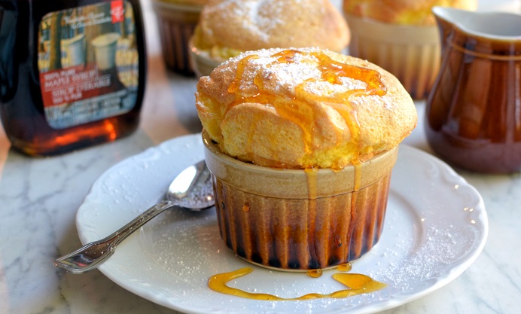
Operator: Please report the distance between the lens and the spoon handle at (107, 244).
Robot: 16.5 inches.
